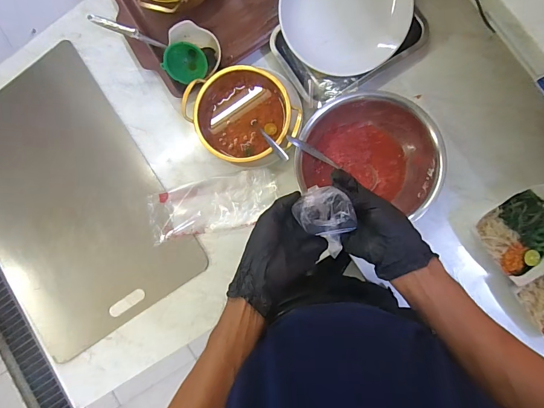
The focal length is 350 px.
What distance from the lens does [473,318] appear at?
0.39 metres

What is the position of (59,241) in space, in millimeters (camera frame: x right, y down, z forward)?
(-457, 81, 721)

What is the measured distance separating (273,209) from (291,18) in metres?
0.40

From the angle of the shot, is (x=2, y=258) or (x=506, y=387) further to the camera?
(x=2, y=258)

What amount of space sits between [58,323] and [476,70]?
96.2 centimetres

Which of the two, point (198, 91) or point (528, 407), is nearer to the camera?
point (528, 407)

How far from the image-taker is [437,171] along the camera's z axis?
57.9cm

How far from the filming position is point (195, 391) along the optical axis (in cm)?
37.5

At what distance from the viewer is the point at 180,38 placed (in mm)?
657

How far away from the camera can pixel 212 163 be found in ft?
2.28

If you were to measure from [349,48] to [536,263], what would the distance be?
19.44 inches

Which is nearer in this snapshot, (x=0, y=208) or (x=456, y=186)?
(x=456, y=186)

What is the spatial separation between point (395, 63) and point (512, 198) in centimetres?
30.8

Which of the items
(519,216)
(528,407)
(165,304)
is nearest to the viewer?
(528,407)

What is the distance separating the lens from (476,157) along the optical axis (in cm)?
65.3

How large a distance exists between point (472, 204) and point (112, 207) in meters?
0.70

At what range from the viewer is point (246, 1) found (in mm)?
691

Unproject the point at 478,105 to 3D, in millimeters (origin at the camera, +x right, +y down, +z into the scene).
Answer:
(373, -181, 647)

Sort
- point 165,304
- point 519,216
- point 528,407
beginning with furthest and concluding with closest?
point 165,304, point 519,216, point 528,407

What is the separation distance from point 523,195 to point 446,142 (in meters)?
0.15

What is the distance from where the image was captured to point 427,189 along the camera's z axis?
0.61 metres

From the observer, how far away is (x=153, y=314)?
707mm

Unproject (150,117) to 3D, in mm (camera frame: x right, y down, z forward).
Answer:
(-257, -181, 706)
